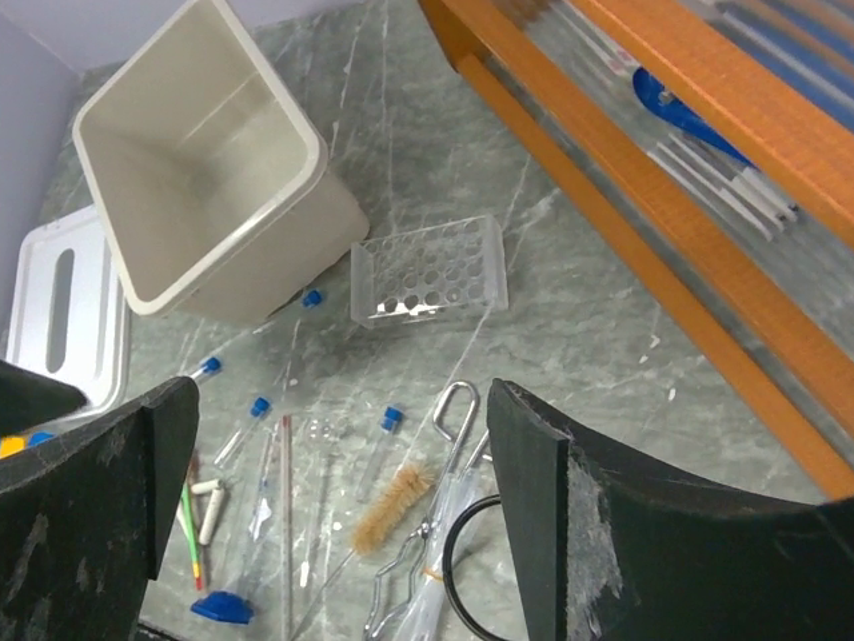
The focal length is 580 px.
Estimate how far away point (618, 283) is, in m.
0.454
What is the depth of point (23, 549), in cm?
7.3
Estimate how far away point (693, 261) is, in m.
0.292
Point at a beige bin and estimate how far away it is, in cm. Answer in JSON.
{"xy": [215, 162], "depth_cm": 70.1}
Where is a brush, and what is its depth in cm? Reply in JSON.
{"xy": [391, 508], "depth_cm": 48.4}
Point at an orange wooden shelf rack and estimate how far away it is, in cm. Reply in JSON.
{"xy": [695, 239], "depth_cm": 29.1}
